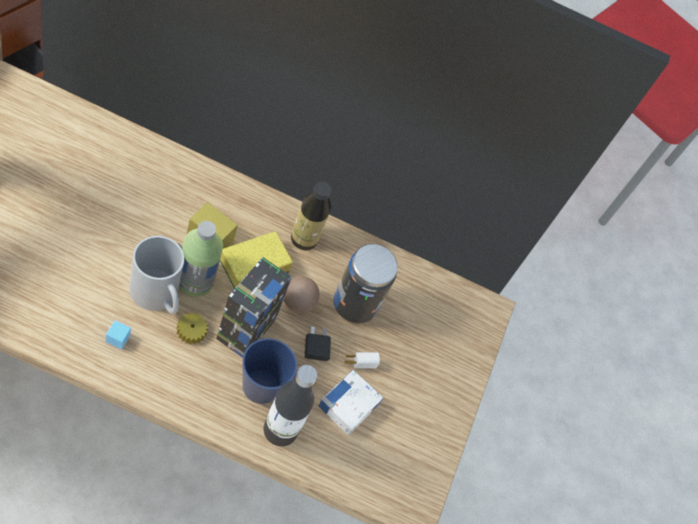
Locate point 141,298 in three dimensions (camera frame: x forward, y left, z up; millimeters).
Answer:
(1855, 357, -63)

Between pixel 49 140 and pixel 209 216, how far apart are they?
344 millimetres

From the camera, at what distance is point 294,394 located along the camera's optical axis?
5.474 feet

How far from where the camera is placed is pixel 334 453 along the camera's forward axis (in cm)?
182.8

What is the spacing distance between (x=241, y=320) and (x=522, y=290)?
60.42 inches

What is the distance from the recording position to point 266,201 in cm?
205.2

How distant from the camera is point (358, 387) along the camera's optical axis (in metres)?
1.867

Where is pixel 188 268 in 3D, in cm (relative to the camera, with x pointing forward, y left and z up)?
(184.0, 27.4, -1.1)

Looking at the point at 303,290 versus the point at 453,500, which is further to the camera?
the point at 453,500

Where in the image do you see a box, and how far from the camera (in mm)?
(350, 402), 1850 mm

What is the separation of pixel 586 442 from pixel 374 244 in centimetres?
134.2

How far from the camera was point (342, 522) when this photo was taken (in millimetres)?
2679

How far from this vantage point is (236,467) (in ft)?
8.819

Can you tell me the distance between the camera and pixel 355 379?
1874 mm

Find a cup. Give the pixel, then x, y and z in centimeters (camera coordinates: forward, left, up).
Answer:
(267,369), at (186.6, 14.2, -18.6)

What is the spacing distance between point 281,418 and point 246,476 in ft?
3.333

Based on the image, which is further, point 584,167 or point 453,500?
point 453,500

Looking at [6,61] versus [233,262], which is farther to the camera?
[6,61]

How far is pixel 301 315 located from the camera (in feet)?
6.384
